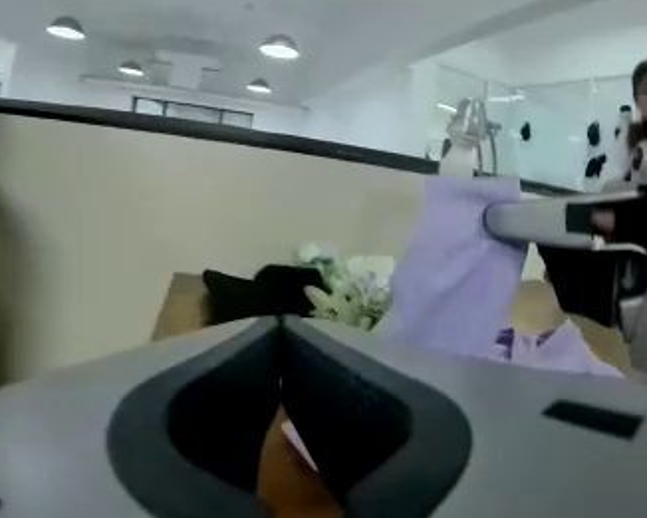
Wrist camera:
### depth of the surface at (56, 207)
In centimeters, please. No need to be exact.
Approximately 41 centimeters.

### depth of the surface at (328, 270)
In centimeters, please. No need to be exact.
Approximately 49 centimeters.

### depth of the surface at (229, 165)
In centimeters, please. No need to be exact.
Approximately 49 centimeters.

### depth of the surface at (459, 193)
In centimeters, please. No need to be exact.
Approximately 22 centimeters.

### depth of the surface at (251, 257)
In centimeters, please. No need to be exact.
Approximately 56 centimeters.

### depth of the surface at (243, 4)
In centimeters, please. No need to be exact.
Approximately 312 centimeters.

